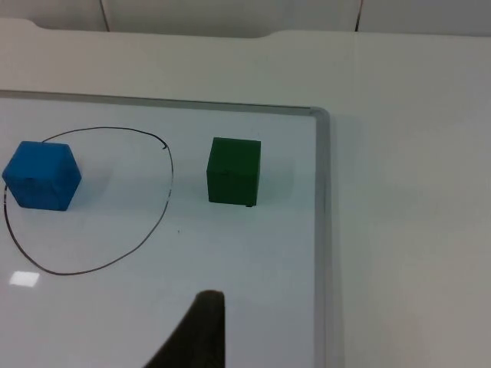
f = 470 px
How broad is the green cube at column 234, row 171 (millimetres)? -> Something like 50 millimetres.
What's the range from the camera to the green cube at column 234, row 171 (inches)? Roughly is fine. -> Depth: 18 inches.
